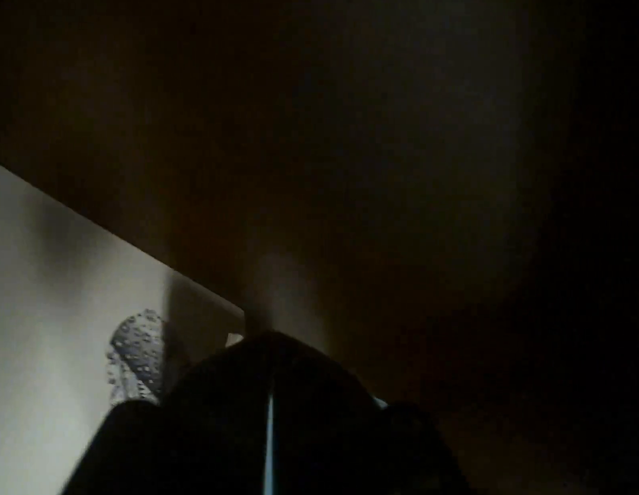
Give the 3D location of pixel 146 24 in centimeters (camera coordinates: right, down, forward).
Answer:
(-5.7, -7.5, 11.6)

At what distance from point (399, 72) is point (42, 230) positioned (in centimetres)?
17.8

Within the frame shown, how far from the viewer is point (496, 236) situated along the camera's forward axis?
30.9 centimetres

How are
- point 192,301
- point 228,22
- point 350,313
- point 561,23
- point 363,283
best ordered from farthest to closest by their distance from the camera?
1. point 350,313
2. point 363,283
3. point 192,301
4. point 561,23
5. point 228,22

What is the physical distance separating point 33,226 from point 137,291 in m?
0.07

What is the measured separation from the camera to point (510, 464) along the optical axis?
0.53 m

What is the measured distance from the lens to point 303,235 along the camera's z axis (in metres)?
0.25

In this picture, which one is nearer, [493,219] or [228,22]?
[228,22]

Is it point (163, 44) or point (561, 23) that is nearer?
point (163, 44)

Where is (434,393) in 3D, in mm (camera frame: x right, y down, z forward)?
(182, 228, 616)

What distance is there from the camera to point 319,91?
0.514 feet

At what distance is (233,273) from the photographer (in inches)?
11.11

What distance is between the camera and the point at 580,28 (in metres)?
0.15

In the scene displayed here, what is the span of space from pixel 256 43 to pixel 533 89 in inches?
5.18

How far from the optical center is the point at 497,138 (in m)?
0.20

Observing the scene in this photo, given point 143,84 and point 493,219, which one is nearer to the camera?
point 143,84

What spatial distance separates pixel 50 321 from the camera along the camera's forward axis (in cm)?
15.7

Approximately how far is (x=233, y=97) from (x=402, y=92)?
0.237ft

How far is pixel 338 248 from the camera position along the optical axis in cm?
27.9

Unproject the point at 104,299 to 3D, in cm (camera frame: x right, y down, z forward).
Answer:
(-11.3, 2.9, 19.2)

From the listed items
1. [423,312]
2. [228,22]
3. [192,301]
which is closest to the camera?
[228,22]

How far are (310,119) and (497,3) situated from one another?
8.5cm

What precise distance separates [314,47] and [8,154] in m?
0.14
